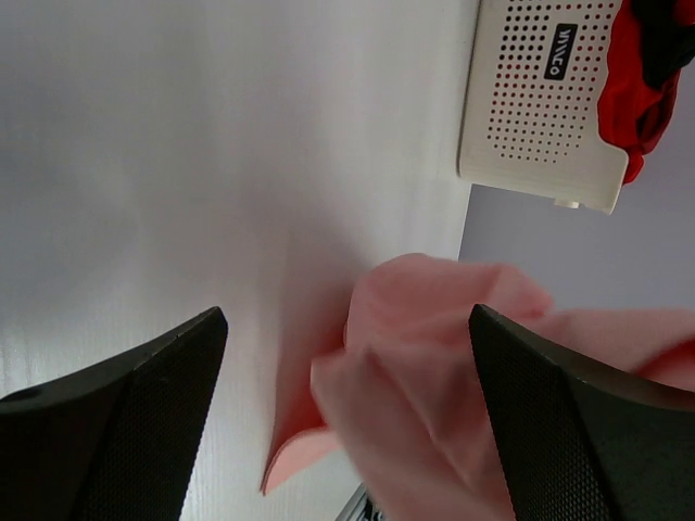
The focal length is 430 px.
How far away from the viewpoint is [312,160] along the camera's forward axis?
25.9 centimetres

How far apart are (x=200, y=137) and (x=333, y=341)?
209mm

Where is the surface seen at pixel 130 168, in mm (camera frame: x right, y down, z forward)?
(-81, -35, 155)

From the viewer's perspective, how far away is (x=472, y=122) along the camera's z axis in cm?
54.6

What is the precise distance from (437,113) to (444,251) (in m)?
0.23

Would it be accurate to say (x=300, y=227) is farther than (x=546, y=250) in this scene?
No

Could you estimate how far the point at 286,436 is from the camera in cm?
30.9

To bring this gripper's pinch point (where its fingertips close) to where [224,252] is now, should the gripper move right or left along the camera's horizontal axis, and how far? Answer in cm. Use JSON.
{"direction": "left", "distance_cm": 6.1}

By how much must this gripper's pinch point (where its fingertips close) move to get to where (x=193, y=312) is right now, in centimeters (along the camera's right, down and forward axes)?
(-7.2, 0.5, 5.0)

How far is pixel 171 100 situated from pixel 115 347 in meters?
0.10

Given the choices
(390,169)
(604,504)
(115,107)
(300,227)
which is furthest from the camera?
(390,169)

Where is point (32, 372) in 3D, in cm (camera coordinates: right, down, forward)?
(-10.6, 3.6, 14.0)

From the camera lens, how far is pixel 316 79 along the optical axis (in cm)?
24.5

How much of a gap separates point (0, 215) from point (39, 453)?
0.09 meters

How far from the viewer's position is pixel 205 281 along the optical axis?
0.662 feet

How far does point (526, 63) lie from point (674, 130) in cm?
33.3

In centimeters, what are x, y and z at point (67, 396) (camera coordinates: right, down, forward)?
(-4.9, 2.3, 7.3)

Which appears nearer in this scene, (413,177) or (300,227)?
(300,227)

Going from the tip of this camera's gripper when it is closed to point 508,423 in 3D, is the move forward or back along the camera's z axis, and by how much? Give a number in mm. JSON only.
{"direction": "back", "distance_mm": 35}

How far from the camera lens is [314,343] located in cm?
31.4

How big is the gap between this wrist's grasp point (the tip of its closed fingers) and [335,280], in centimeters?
17.1

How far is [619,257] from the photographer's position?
2.357 ft

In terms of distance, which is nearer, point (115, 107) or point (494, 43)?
point (115, 107)

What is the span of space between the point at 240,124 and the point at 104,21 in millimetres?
71

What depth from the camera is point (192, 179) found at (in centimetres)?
18.2

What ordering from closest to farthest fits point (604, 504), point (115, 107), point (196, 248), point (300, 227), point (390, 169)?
point (604, 504) → point (115, 107) → point (196, 248) → point (300, 227) → point (390, 169)

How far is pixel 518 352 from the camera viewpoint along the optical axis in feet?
0.35
